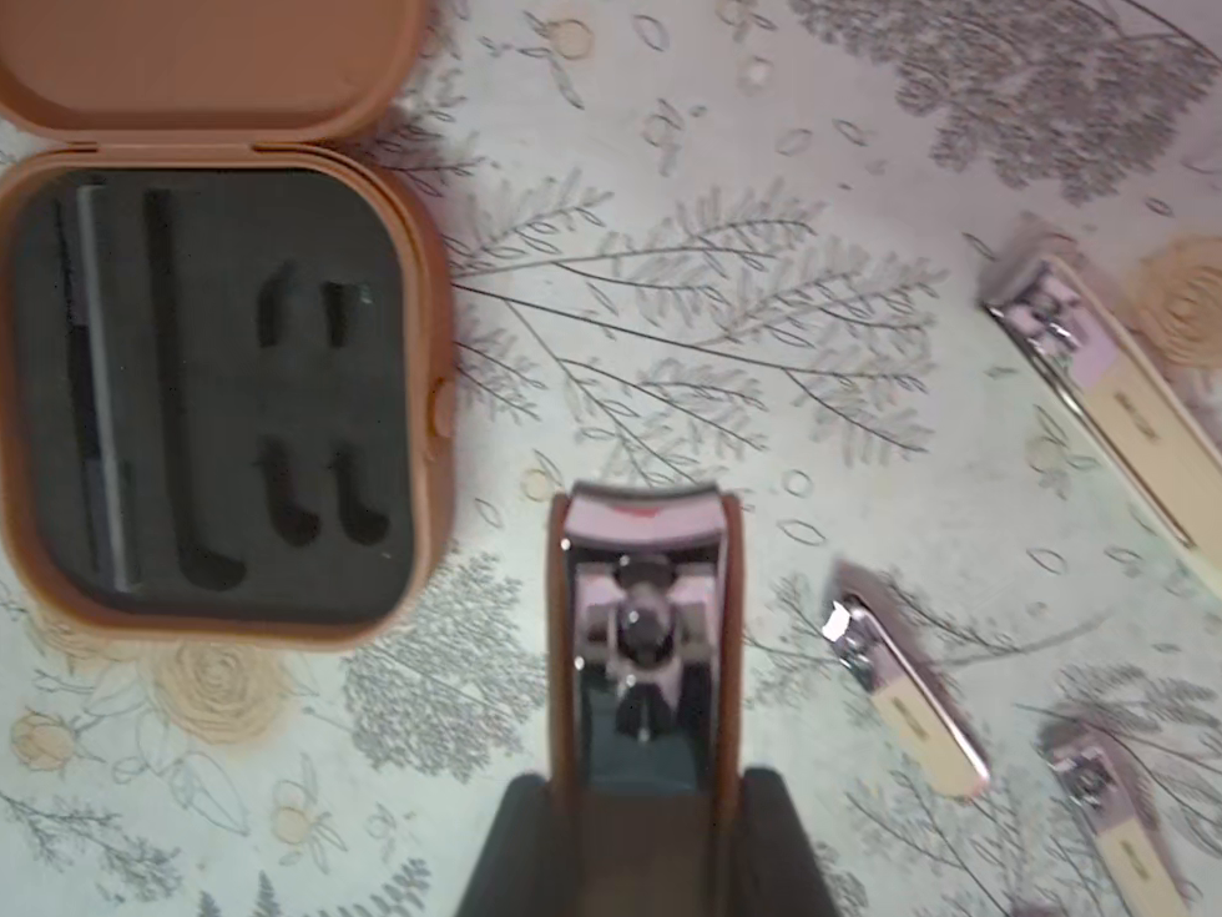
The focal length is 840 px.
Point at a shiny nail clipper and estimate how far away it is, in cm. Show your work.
Location: (867, 629)
Opposite edges: (834, 574), (960, 798)
Size in pixels = sqrt((960 - 834)^2 + (798 - 574)^2) = 257 px
Physical size: about 5.9 cm
Distance from the camera = focal length * physical size / size in pixels = 840 * 5.9 / 257 = 19.3 cm
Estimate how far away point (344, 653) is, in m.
0.219
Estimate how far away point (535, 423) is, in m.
0.203
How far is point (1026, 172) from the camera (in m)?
0.184
